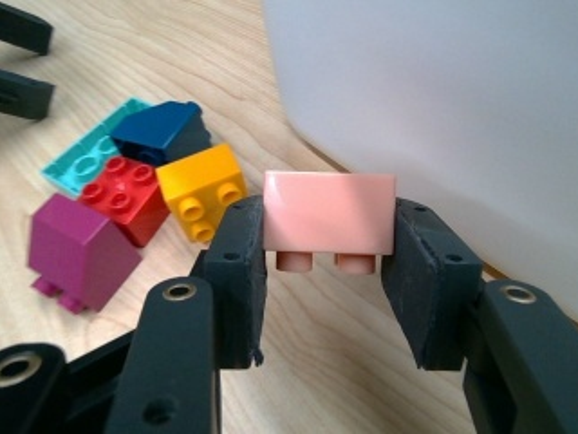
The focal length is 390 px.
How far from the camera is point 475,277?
0.07 metres

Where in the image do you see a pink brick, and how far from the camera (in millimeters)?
[327,214], 96 millimeters

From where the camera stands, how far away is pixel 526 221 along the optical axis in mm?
112

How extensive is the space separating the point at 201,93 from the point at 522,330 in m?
0.22

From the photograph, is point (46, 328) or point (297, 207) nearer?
point (297, 207)

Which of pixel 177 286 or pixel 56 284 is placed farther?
pixel 56 284

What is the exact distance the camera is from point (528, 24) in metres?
0.08

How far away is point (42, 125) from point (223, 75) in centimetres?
11.4

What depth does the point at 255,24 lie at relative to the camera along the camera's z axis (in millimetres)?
277

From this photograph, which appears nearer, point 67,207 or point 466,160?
point 466,160

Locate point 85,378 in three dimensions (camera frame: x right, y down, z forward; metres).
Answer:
(-0.033, 0.026, 0.064)

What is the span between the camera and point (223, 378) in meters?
0.14

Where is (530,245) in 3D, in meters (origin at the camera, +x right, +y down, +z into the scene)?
(0.073, 0.008, 0.117)

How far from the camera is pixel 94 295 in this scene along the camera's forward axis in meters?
0.15

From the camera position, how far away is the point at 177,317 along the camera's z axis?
6.4cm

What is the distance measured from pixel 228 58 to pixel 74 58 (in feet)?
0.38

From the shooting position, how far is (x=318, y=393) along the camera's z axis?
0.440 ft

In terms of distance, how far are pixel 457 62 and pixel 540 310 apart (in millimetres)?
62
